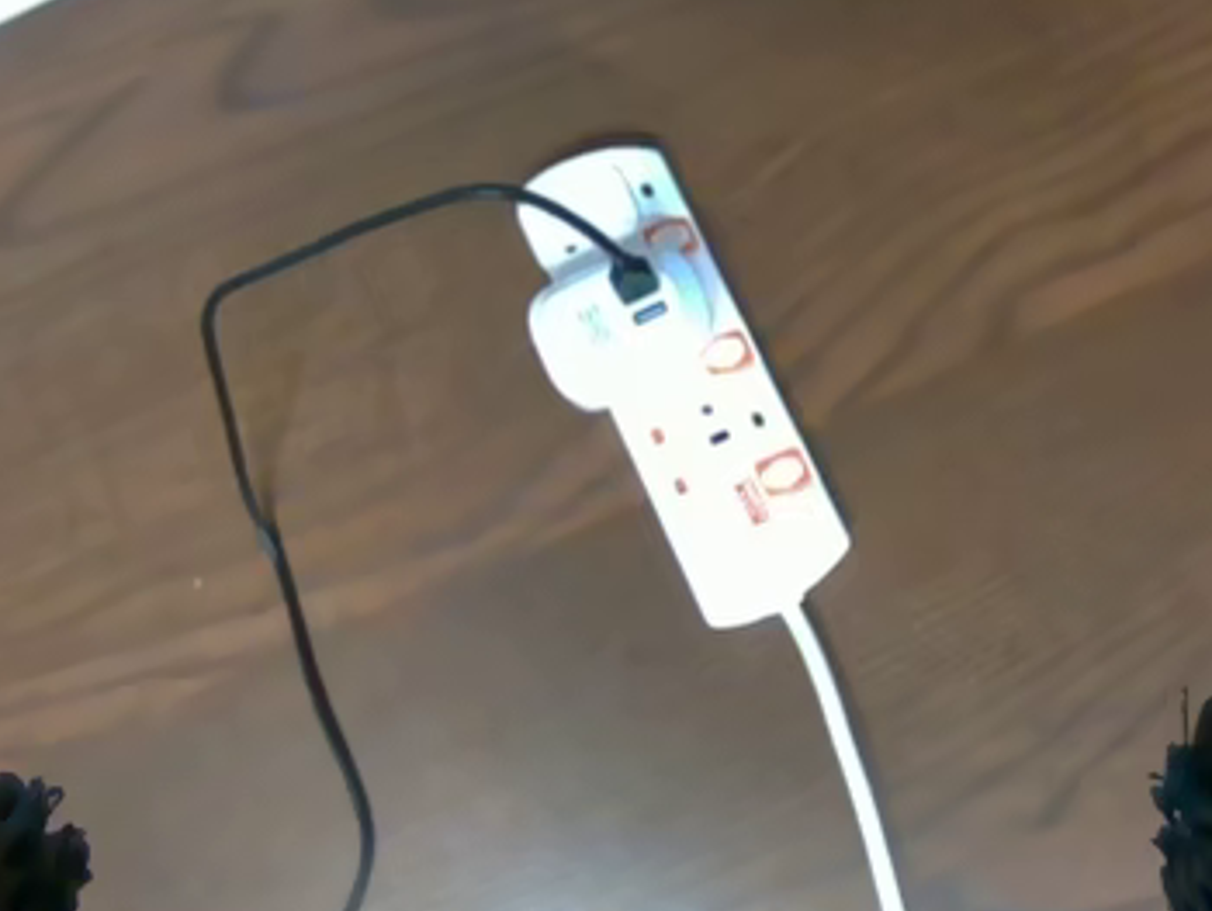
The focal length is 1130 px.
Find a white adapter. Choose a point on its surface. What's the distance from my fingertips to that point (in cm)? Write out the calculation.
Where the fingertips would meet: at (569, 829), depth ≈ 9.5 cm
White adapter: at (656, 358), depth ≈ 44.7 cm
Forward = object depth − fingertip depth = 44.7 − 9.5 = 35.2 cm
Right of the fingertips ≈ 3.4 cm
Down from the fingertips ≈ -5.8 cm
Total distance = √(forward² + right² + down²) = √(35.2² + 3.4² + (-5.8)²) = 35.8 cm
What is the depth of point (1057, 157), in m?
0.482
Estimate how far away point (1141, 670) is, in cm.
44.3
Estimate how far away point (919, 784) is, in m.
0.447
